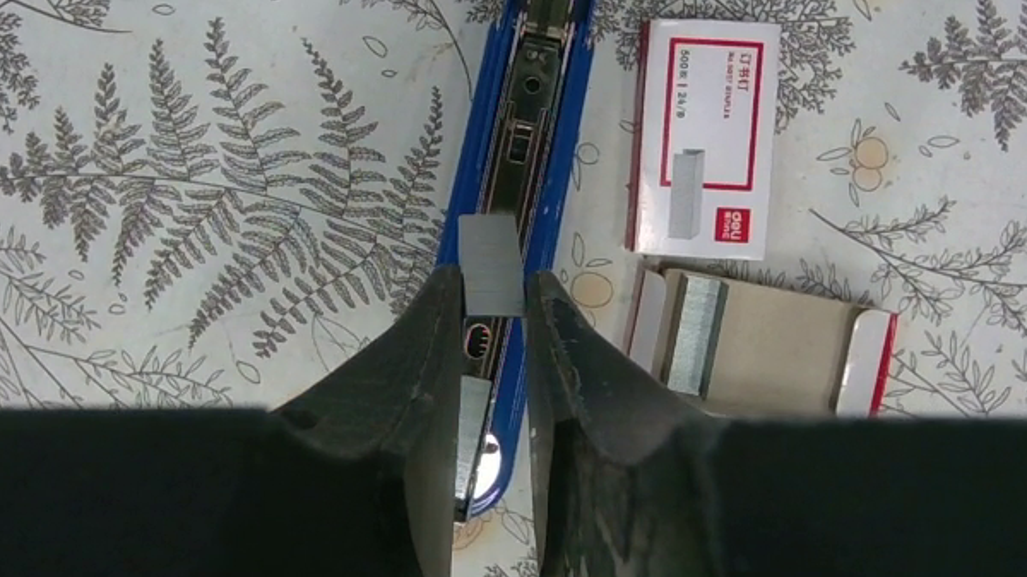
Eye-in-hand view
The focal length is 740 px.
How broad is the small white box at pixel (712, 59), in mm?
39mm
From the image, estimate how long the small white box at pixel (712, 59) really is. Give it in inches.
2.6in
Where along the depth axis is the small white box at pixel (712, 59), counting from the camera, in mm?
211mm
